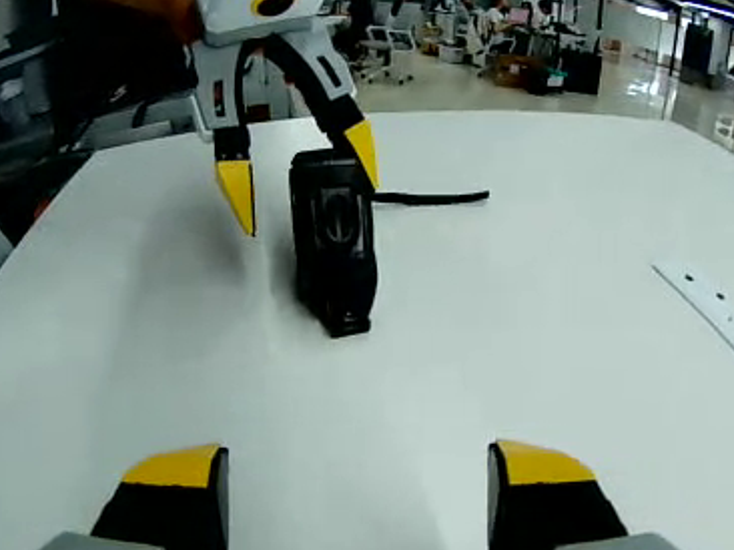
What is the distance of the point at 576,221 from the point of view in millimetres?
358

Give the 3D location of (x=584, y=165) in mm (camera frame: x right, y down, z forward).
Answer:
(278, -135, 476)

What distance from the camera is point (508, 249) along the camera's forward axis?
32.0 cm

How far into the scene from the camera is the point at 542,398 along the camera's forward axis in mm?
208

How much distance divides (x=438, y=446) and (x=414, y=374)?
0.046 meters

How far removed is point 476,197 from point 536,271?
0.112m

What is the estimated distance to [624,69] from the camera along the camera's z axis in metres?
4.209

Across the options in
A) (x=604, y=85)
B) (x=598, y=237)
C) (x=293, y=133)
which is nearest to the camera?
(x=598, y=237)

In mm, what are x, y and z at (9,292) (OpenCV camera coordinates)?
(-302, 21, 264)

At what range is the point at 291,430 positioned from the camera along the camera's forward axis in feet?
0.639

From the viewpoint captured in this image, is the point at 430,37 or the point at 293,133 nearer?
the point at 293,133

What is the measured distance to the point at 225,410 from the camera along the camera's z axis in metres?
0.202

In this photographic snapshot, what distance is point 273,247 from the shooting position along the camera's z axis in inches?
12.65

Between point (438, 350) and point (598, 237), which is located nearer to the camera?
point (438, 350)

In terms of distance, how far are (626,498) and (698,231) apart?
339 millimetres

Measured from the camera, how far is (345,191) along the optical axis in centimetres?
23.2

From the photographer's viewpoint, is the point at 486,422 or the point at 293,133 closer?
the point at 486,422

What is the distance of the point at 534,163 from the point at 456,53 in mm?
5024

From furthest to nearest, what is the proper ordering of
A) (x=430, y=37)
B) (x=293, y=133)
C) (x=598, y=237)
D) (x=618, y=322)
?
1. (x=430, y=37)
2. (x=293, y=133)
3. (x=598, y=237)
4. (x=618, y=322)

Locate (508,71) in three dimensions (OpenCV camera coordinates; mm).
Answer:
(1524, -2150, 3976)

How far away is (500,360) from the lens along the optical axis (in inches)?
9.10

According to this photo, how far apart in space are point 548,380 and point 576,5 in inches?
240.59

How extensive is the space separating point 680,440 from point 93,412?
32.3 centimetres
